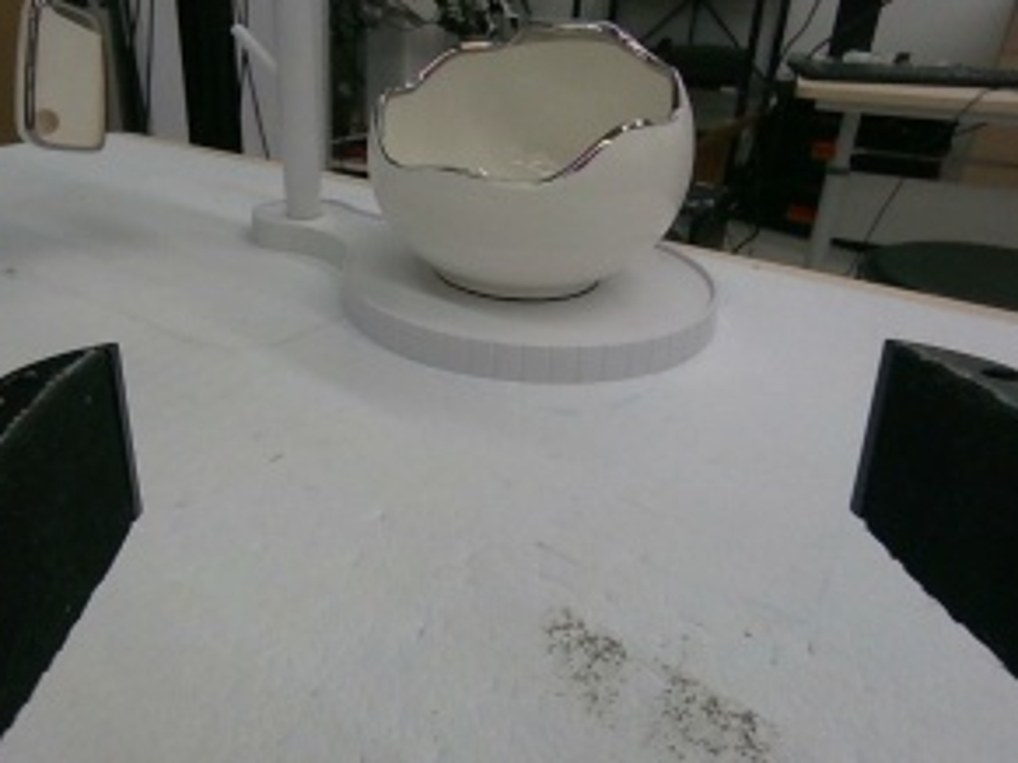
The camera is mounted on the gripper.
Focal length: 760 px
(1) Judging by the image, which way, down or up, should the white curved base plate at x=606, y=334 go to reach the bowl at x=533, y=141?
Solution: up
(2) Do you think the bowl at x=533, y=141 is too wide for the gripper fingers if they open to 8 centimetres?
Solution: Yes
